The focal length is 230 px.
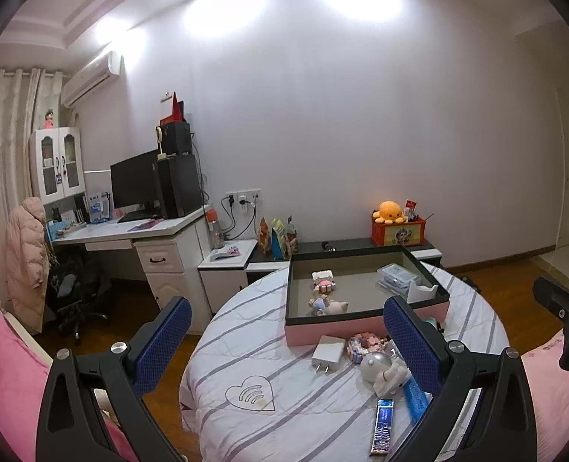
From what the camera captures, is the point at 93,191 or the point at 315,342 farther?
the point at 93,191

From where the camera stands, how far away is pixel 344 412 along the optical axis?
0.683 ft

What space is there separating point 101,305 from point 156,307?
679 mm

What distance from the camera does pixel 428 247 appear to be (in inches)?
49.65

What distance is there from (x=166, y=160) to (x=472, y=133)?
2.131 meters

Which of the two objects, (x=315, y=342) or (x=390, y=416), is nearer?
(x=390, y=416)

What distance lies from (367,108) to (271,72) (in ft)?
2.212

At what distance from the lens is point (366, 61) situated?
1.176 metres

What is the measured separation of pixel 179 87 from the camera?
1.337m

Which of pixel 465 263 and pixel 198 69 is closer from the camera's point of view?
pixel 198 69

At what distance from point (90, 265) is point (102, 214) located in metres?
0.502

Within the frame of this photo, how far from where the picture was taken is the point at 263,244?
4.695ft

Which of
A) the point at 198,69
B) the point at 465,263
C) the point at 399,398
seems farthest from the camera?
the point at 465,263

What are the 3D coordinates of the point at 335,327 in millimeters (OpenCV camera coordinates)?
(76, 146, 324)

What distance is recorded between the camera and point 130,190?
1.427 m

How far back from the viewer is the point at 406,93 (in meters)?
1.212

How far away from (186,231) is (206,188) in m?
0.439

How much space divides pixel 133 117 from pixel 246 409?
203.6cm

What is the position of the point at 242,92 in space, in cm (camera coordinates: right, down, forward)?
(-27.9, -91.3, 132.7)

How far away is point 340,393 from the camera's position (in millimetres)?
239

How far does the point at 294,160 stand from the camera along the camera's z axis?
4.722ft

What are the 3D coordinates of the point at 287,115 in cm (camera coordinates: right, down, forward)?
(2.0, -73.8, 135.3)

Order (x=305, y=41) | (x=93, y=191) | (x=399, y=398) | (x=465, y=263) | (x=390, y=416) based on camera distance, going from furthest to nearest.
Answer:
1. (x=93, y=191)
2. (x=465, y=263)
3. (x=305, y=41)
4. (x=399, y=398)
5. (x=390, y=416)
